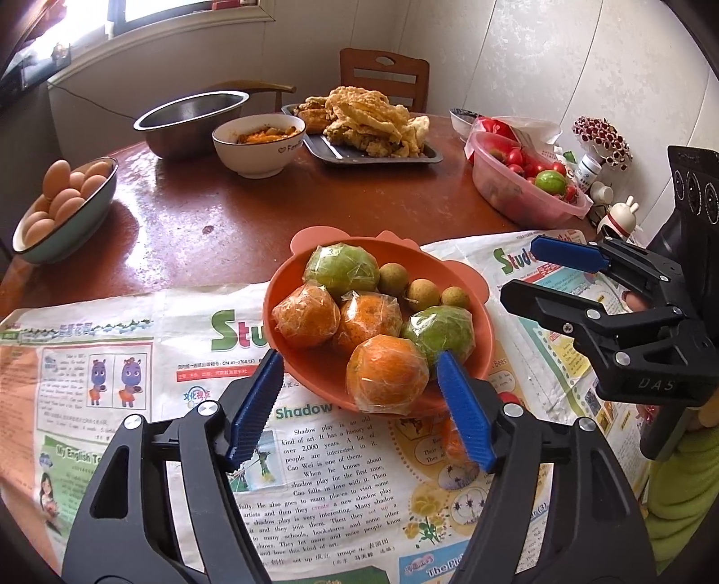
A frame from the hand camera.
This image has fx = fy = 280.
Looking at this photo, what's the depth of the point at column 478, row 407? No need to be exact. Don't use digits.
Eight centimetres.

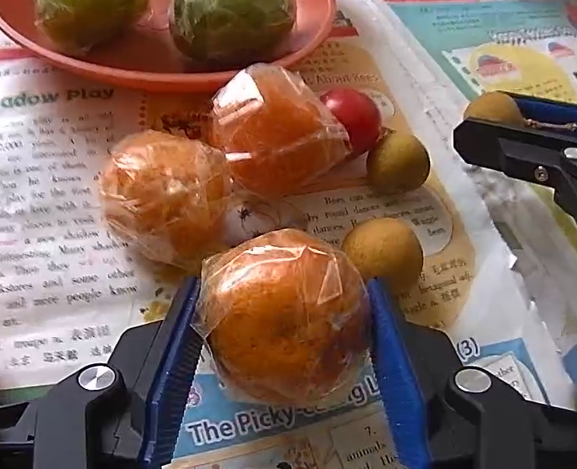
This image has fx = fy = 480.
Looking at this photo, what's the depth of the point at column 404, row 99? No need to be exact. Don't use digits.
Twenty-one centimetres.

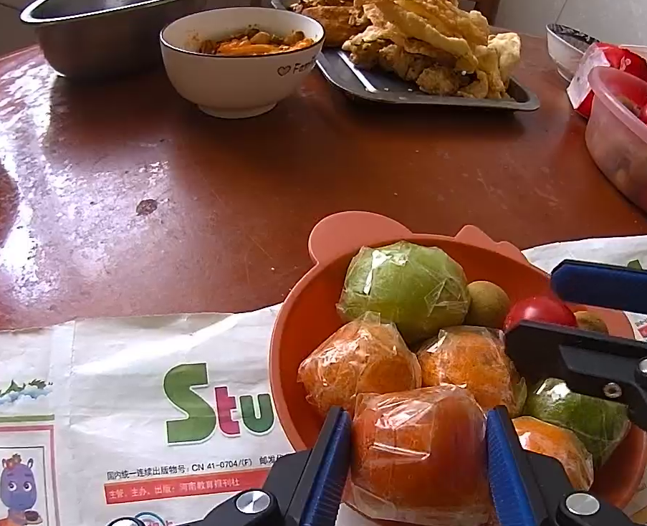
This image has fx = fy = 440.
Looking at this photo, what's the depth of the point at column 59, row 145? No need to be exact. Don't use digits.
Twenty-six centimetres.

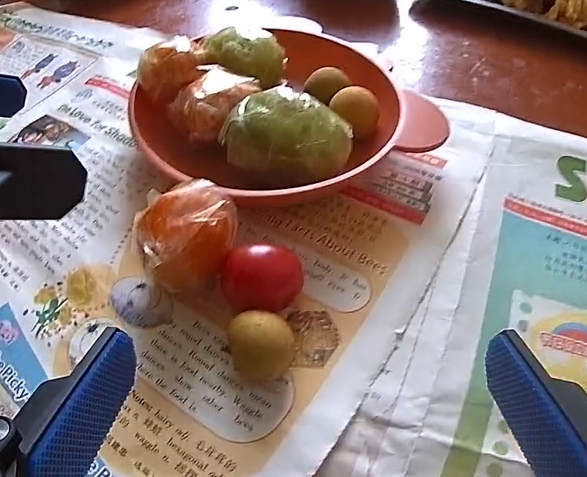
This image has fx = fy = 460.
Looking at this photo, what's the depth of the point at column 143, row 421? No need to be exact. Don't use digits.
Fifteen centimetres.

